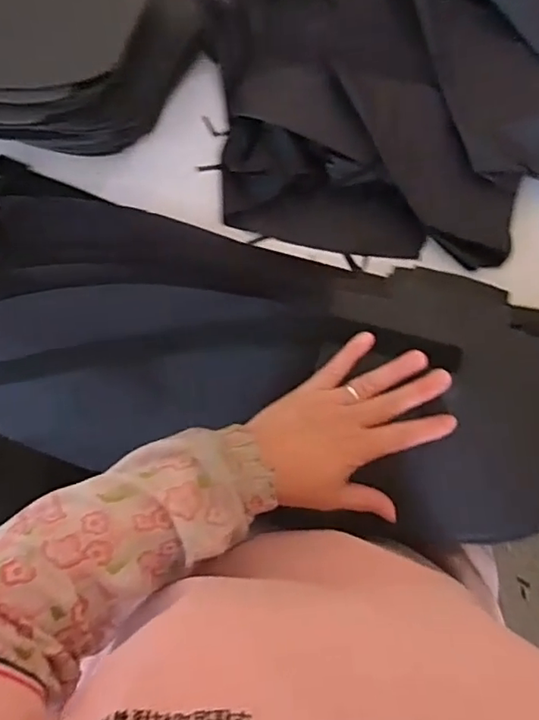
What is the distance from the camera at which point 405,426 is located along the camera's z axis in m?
0.437

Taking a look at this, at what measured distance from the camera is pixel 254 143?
0.520 metres

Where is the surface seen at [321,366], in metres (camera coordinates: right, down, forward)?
(0.041, 0.004, 0.458)

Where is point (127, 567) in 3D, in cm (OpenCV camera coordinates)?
(-8.8, 12.8, 36.1)

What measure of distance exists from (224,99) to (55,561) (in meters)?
0.429

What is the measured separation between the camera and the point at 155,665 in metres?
0.268

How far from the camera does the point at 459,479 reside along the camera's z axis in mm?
459

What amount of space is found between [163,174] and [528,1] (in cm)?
35.5

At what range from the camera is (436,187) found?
51.4 centimetres

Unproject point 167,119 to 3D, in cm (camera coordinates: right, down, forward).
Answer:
(-9.9, -23.4, 55.0)

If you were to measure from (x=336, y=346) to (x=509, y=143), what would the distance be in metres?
0.249

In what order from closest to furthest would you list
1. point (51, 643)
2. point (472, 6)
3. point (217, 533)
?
point (51, 643), point (217, 533), point (472, 6)

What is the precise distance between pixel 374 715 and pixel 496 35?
1.696ft

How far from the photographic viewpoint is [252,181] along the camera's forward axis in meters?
0.527

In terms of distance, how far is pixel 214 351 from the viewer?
1.642ft

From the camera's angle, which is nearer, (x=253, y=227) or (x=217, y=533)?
(x=217, y=533)

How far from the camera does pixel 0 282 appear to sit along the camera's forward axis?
0.491 metres

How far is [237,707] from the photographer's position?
25.1cm

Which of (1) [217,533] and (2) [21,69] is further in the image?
(2) [21,69]

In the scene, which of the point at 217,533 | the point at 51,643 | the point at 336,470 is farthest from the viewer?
the point at 336,470

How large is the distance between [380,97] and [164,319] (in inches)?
10.69

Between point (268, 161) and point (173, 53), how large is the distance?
0.121 m
